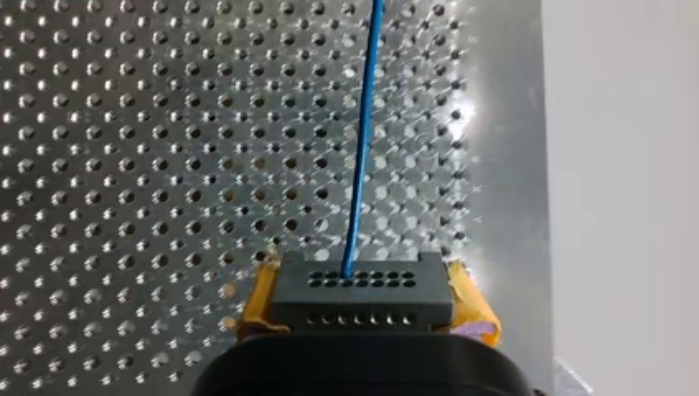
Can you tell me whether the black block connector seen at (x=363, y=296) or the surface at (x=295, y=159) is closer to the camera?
Between the black block connector seen at (x=363, y=296) and the surface at (x=295, y=159), the one more in the foreground is the black block connector seen at (x=363, y=296).
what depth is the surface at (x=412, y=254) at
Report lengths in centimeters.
From the viewpoint of this photo, the surface at (x=412, y=254) is 32.2 cm away.
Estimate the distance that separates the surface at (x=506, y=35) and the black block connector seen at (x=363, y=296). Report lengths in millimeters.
The straight-line distance between the surface at (x=506, y=35) and the black block connector seen at (x=363, y=296) is 283 mm.
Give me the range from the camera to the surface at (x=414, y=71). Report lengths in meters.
In this image, the depth of the surface at (x=414, y=71) is roughly 0.331 m.
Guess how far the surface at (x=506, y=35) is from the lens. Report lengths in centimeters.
The surface at (x=506, y=35) appears at a camera distance of 33.6 cm.
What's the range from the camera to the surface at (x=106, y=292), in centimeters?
The surface at (x=106, y=292) lies at roughly 30.4 cm from the camera.
